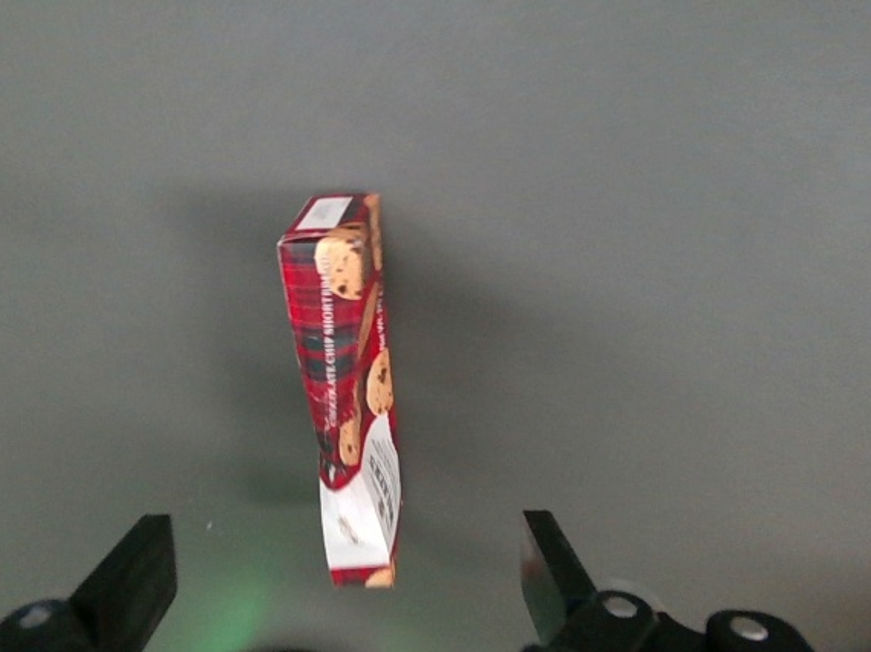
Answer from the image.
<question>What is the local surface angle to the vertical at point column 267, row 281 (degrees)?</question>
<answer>90 degrees</answer>
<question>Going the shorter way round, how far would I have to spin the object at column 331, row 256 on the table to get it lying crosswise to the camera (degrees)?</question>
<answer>88 degrees</answer>
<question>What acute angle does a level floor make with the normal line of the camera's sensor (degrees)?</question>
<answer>64 degrees</answer>
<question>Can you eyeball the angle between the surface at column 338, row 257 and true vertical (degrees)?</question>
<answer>78 degrees</answer>
